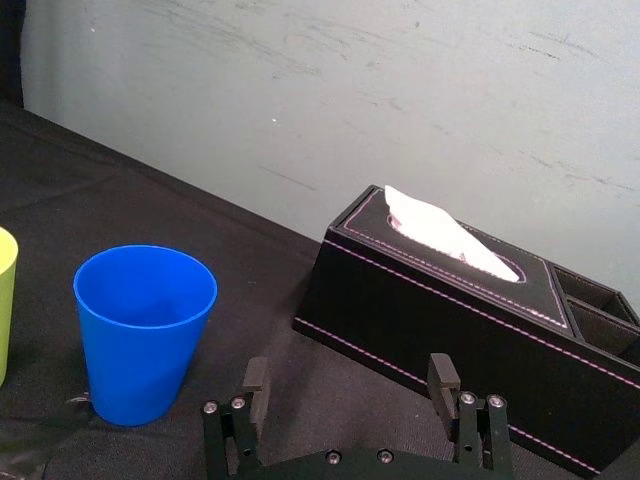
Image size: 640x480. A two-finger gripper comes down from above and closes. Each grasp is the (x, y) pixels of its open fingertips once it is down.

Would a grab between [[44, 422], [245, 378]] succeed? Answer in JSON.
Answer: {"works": false, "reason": "slips"}

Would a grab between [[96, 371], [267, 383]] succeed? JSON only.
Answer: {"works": false, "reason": "finger_hits_object"}

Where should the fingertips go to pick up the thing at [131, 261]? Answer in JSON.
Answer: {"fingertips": [[48, 321], [228, 327]]}

